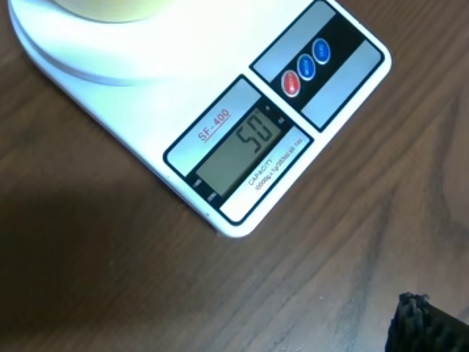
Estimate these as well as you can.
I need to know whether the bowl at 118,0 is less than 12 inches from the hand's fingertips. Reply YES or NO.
YES.
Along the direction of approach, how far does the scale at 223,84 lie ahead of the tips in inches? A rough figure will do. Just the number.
7
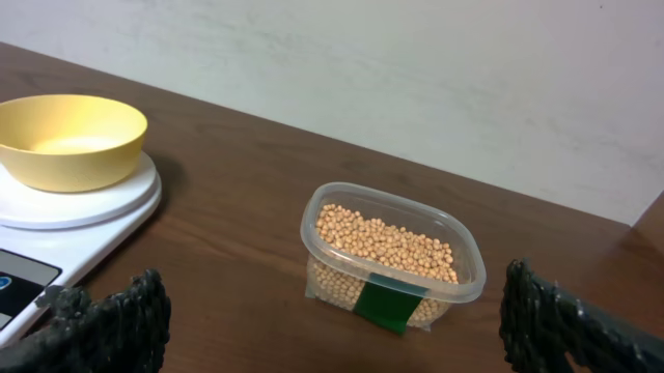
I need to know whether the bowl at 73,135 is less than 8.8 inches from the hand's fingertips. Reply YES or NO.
NO.
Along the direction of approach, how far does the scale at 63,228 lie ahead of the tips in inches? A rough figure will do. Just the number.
6
